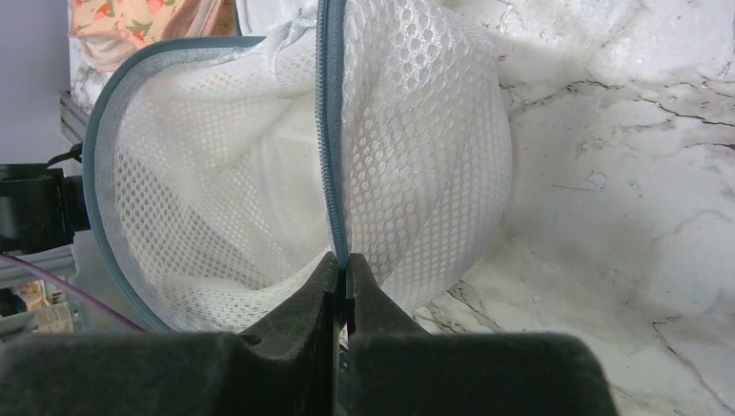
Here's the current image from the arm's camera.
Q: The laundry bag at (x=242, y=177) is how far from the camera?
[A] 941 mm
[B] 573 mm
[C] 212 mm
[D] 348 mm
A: C
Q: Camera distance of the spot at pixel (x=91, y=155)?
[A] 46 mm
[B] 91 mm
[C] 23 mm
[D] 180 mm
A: D
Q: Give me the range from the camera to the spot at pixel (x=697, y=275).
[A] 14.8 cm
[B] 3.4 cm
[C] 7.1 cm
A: A
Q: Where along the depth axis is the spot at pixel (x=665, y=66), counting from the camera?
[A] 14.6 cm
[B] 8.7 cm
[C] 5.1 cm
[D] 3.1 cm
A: A
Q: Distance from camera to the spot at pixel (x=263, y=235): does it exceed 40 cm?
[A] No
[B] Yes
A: A
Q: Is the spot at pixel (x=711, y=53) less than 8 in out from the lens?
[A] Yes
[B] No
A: A
